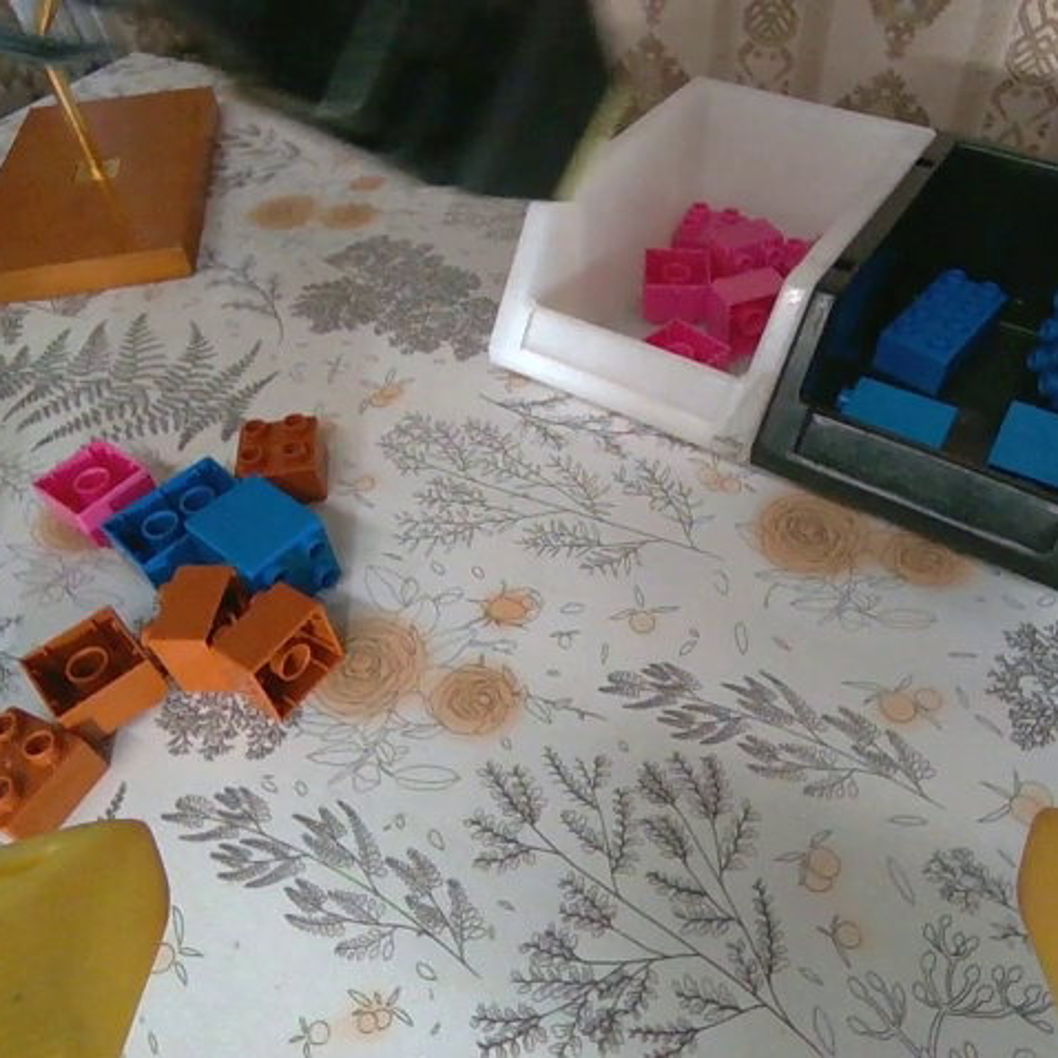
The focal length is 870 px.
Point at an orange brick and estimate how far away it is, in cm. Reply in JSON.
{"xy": [282, 647], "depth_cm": 28.0}
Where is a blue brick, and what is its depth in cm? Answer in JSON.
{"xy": [926, 341], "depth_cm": 37.1}
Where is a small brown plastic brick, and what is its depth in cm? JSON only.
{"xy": [27, 773], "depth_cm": 25.7}
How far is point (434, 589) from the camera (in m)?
0.32
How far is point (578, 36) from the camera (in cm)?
21.1
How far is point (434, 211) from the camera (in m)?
0.50
